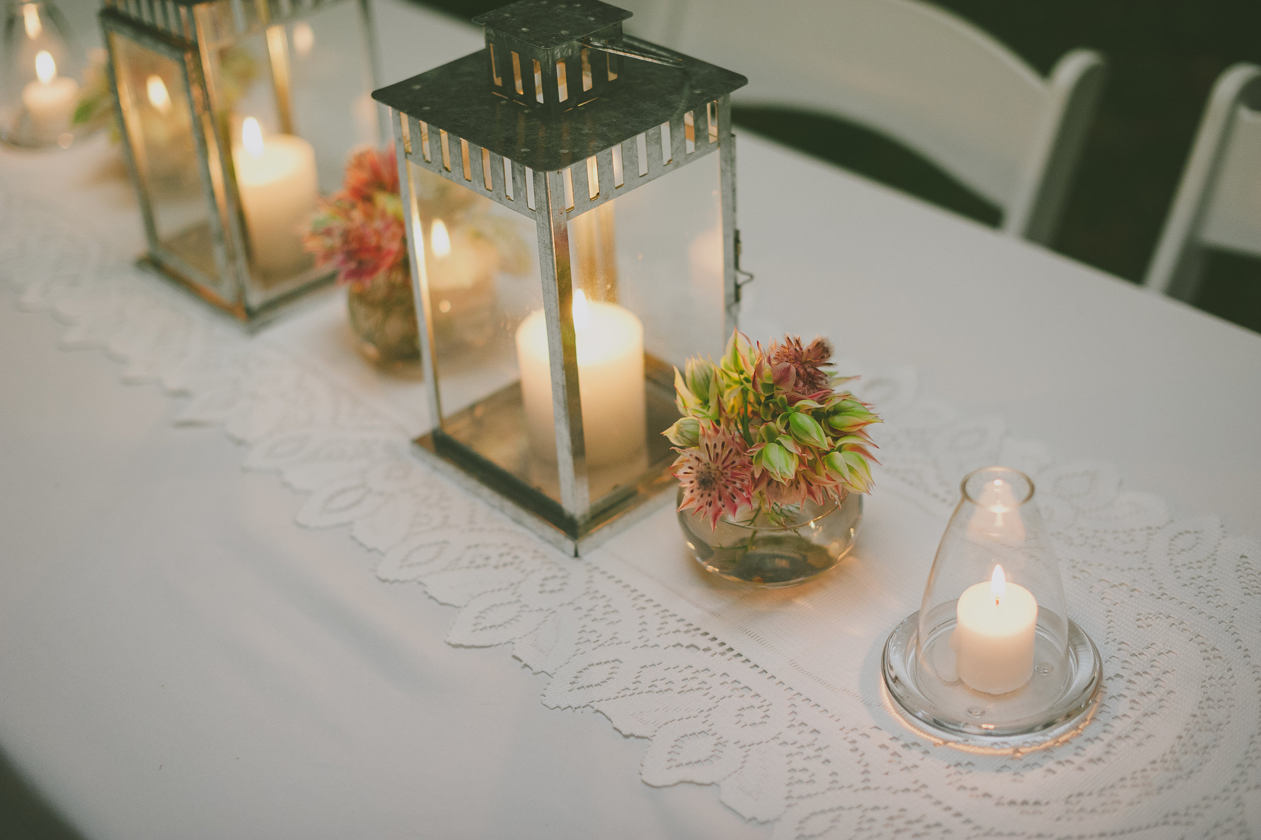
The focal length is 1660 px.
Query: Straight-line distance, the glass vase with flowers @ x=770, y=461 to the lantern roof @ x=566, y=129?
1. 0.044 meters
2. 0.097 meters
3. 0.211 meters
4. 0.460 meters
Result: 3. 0.211 meters
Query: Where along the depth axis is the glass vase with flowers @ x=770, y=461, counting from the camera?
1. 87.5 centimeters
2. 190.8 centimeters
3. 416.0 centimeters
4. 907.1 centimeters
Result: 1. 87.5 centimeters
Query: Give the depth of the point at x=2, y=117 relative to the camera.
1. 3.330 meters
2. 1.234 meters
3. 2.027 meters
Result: 2. 1.234 meters
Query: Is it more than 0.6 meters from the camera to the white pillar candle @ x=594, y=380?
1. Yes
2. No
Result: 1. Yes
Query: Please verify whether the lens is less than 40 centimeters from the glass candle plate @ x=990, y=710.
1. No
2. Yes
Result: 1. No
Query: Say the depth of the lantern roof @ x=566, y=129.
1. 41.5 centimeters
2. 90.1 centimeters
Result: 2. 90.1 centimeters
